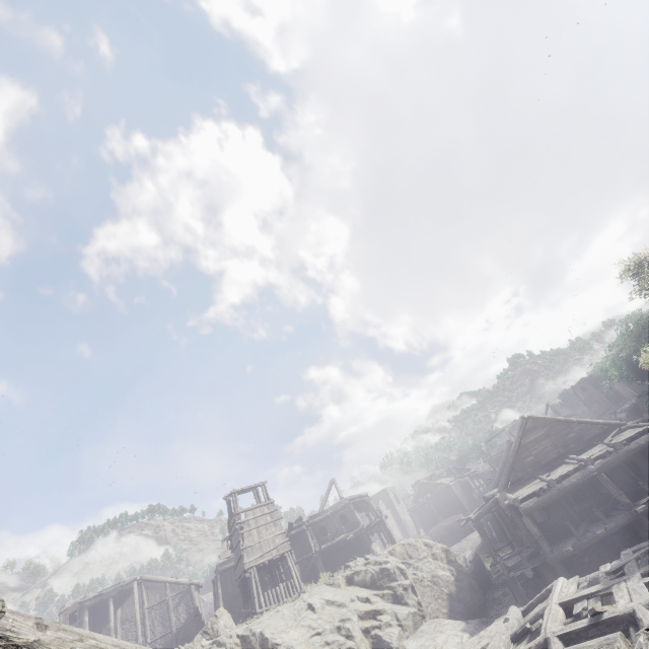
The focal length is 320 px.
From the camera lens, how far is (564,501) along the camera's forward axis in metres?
18.8

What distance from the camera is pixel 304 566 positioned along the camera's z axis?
3098 cm

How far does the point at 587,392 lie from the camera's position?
179ft

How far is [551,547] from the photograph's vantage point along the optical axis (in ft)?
57.9

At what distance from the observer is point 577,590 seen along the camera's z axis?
10617 mm

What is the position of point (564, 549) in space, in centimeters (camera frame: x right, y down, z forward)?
(1177, 1103, 1593)

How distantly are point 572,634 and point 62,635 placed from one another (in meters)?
11.1

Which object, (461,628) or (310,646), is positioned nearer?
(310,646)

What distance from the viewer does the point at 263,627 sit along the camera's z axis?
15.4 m

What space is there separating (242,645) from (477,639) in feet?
34.9

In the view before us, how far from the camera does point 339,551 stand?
31422mm

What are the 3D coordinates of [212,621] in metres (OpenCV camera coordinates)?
(-6.79, 17.97, 19.66)

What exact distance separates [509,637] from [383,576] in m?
11.3

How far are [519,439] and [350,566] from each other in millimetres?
14722

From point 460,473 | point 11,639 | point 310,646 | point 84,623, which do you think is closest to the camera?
point 11,639

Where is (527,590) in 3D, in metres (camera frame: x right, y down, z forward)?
(13.58, 17.78, 21.67)

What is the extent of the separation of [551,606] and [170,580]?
41.2 meters

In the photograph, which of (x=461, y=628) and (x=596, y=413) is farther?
(x=596, y=413)

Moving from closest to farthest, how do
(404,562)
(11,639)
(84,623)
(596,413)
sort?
(11,639), (404,562), (84,623), (596,413)

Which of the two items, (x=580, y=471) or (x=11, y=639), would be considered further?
(x=580, y=471)

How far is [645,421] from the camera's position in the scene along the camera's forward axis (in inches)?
770

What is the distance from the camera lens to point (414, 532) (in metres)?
75.3

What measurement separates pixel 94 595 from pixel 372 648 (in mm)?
33073
